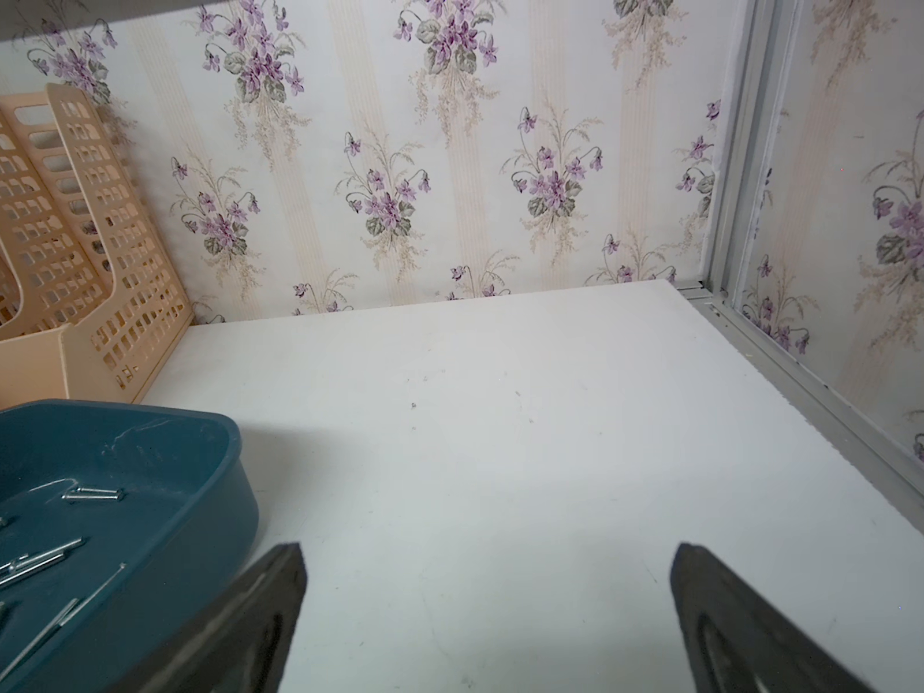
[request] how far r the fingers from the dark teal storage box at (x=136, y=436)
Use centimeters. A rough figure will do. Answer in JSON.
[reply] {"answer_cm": 31}
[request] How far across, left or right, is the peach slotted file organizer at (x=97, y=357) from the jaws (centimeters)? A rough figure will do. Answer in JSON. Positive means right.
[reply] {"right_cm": -35}
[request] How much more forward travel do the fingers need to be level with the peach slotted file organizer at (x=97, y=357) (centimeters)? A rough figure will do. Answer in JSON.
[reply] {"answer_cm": 24}
